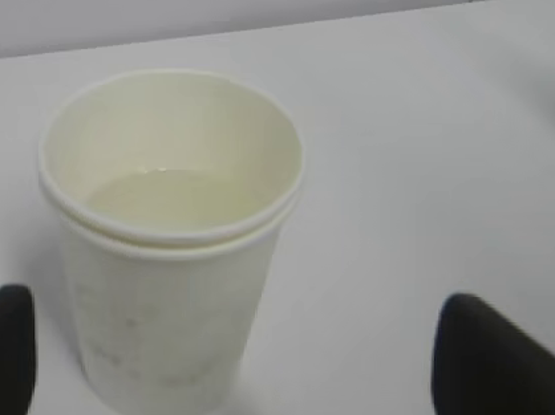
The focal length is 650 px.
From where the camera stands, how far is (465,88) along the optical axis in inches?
15.84

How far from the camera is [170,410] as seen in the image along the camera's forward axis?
20.0 cm

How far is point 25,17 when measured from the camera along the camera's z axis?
359 mm

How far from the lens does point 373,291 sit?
0.26 metres

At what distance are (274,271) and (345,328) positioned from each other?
0.118 feet

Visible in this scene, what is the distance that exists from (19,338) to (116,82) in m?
0.10

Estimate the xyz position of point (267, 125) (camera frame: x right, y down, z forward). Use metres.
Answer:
(-0.003, -0.024, 0.191)

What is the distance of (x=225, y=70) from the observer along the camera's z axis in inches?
15.05

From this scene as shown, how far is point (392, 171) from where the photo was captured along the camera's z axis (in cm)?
32.4

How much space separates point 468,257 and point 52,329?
16.8 cm

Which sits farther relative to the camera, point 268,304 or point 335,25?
point 335,25

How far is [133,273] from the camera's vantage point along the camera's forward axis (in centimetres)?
15.6

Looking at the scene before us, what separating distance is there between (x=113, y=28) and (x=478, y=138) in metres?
0.22

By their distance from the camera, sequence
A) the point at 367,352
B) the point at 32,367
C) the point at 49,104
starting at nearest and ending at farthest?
the point at 32,367
the point at 367,352
the point at 49,104

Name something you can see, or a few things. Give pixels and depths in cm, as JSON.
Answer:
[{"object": "cup", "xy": [170, 243], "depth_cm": 14.9}]

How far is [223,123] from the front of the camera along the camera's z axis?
0.20 m

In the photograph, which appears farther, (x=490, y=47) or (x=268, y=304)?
(x=490, y=47)

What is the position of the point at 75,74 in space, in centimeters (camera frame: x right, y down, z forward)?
(-11.4, -7.5, 35.7)
